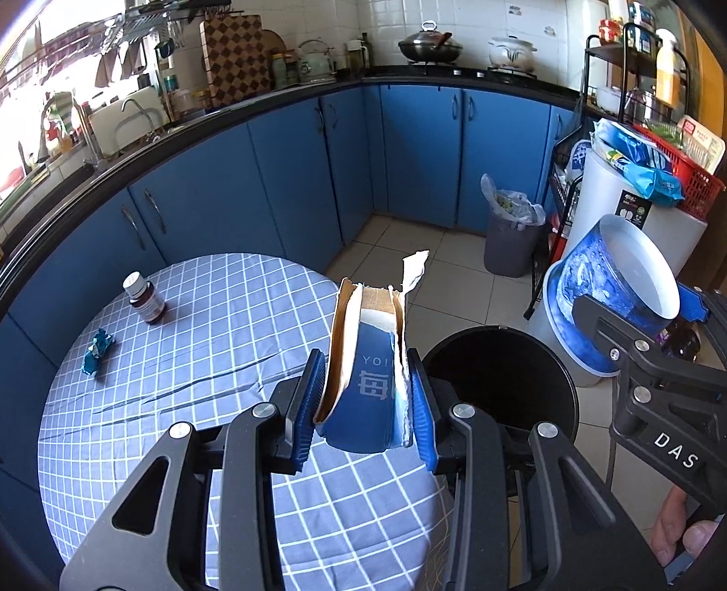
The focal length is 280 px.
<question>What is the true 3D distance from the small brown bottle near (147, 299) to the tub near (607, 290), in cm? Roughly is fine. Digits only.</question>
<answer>45</answer>
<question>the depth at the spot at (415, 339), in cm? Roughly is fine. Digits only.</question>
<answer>99</answer>
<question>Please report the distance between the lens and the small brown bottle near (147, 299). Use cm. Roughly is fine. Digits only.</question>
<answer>29</answer>
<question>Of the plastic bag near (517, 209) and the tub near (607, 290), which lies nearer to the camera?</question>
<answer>tub</answer>
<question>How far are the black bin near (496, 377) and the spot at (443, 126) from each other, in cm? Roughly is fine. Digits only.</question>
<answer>107</answer>
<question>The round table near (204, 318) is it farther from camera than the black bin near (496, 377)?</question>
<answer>no</answer>
